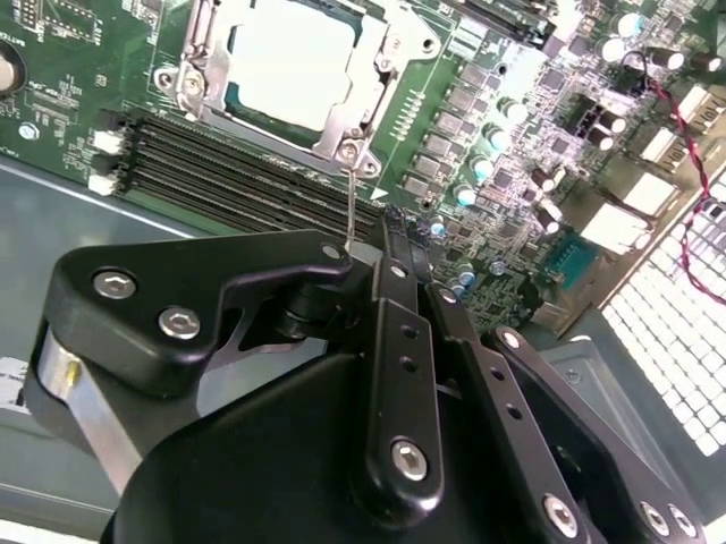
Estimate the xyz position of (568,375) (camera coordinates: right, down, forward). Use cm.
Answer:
(8.3, 4.2, 17.9)

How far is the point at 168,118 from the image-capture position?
19.5 cm

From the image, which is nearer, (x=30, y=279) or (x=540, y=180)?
(x=540, y=180)

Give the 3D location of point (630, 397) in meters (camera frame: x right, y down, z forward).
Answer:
(0.102, 0.048, 0.169)

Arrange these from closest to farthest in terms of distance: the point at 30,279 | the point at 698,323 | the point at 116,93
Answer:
1. the point at 698,323
2. the point at 116,93
3. the point at 30,279

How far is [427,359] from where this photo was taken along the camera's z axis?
8.6 centimetres

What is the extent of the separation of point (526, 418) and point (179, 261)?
0.071 m

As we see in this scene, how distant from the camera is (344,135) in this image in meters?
0.193

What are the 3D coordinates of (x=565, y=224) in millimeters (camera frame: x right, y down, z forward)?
(99, -22, 218)

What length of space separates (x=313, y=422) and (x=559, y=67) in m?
0.178

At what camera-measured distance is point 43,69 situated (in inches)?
7.31

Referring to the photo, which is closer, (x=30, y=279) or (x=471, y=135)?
(x=471, y=135)

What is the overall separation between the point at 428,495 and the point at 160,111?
0.192 meters

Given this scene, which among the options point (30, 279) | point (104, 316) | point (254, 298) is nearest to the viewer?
point (104, 316)

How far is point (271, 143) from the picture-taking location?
0.198 m

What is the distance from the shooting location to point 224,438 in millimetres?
62

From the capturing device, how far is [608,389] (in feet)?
0.563

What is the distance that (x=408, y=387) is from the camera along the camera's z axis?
7.6cm

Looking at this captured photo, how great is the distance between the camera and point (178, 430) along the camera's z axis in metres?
0.067

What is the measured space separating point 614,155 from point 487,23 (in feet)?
0.271

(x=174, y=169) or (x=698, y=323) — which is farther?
(x=174, y=169)

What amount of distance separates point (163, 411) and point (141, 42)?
0.169 metres

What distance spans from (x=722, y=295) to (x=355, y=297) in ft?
0.423
